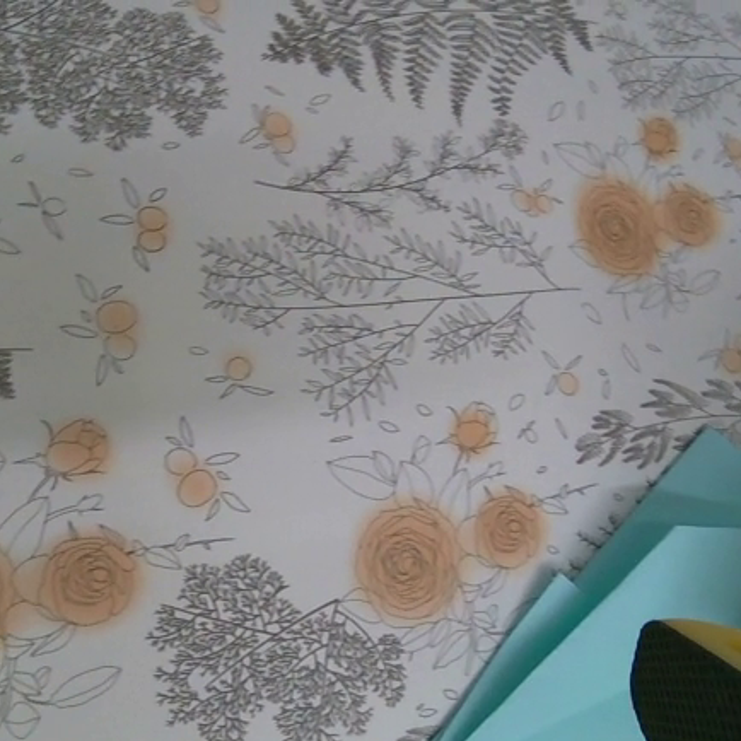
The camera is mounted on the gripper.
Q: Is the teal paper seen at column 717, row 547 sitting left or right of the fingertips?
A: right
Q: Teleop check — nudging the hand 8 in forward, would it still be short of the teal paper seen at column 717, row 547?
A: no
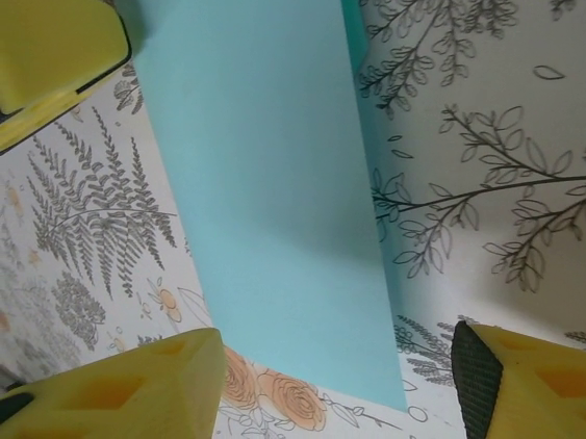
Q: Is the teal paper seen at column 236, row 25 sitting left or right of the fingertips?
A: left
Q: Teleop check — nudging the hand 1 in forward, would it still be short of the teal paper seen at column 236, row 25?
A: yes
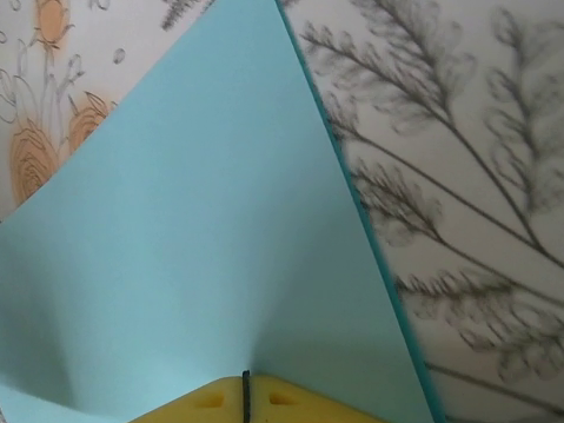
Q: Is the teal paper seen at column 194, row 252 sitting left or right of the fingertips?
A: left
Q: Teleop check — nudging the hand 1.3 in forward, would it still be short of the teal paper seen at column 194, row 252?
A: no
